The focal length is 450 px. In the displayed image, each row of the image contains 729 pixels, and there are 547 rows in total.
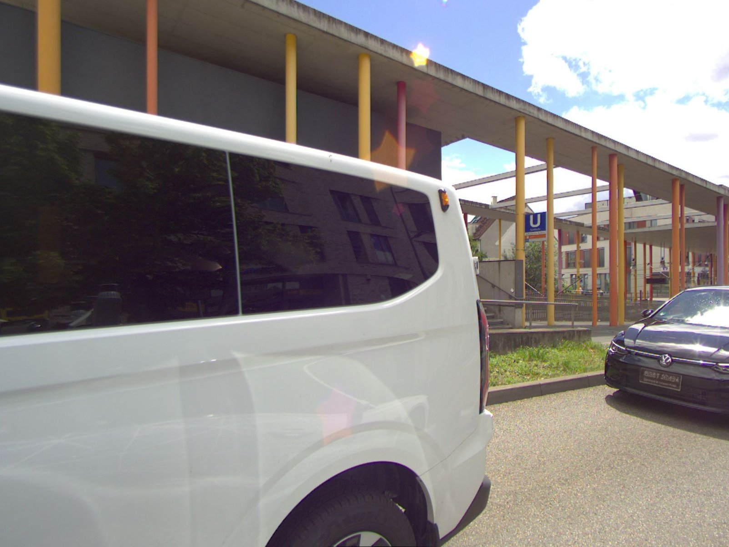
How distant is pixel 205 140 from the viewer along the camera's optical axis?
144cm

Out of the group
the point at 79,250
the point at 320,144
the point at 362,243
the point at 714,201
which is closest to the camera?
the point at 79,250

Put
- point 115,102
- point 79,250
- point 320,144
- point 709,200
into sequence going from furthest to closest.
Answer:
point 709,200, point 320,144, point 115,102, point 79,250

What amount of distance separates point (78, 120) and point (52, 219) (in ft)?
1.11

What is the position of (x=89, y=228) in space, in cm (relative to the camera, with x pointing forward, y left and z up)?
(125, 75, 12)

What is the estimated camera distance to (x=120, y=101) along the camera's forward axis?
1.27m

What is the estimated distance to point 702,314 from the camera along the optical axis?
667cm

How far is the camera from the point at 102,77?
1.31 meters

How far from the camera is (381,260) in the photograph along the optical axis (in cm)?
192

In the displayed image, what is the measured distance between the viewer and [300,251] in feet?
5.17

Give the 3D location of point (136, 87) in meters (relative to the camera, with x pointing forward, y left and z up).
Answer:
(1.35, 0.67, 0.53)

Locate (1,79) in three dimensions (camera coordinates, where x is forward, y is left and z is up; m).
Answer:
(1.22, 0.95, 0.49)

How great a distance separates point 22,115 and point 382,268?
1280 mm

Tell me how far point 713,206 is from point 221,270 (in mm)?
29470

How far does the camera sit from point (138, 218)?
4.40ft

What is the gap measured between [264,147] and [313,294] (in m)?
0.51

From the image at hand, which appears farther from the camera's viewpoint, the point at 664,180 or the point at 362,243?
the point at 664,180

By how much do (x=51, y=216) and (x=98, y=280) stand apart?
189 mm

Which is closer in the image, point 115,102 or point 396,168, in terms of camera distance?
point 115,102

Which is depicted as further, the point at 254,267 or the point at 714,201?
the point at 714,201

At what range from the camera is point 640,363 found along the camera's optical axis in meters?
5.13

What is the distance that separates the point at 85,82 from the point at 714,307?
8.33 metres

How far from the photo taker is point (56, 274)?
1176mm
